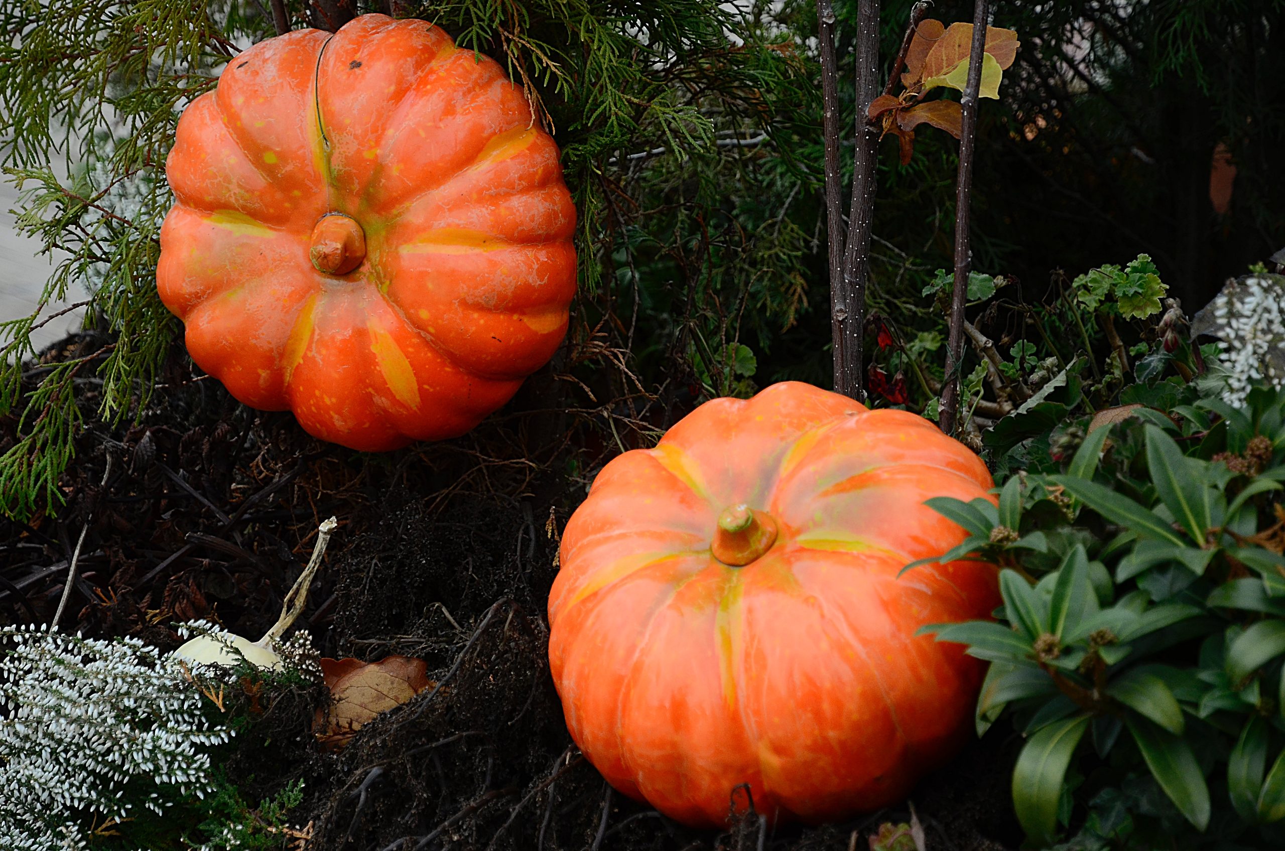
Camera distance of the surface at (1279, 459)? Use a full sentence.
Along the camera's viewing axis, the surface at (1279, 459) is 91.4cm out.
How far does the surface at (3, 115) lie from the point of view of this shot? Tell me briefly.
The camera is separated from the surface at (3, 115) by 151.4cm.
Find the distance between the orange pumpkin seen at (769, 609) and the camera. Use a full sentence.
The scene depth at the orange pumpkin seen at (769, 609) is 103.8cm.
